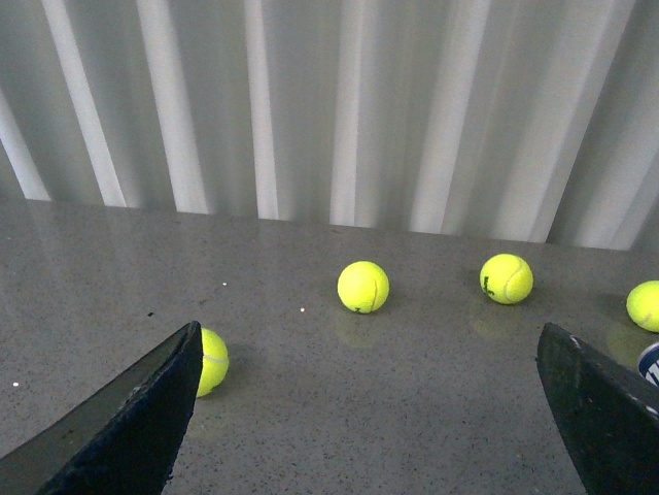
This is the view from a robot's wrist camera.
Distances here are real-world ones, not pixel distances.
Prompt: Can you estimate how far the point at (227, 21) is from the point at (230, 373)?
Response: 499 mm

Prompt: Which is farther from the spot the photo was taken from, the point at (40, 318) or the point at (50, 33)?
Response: The point at (50, 33)

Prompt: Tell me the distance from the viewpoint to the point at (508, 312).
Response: 561 mm

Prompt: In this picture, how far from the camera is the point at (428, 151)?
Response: 669 mm

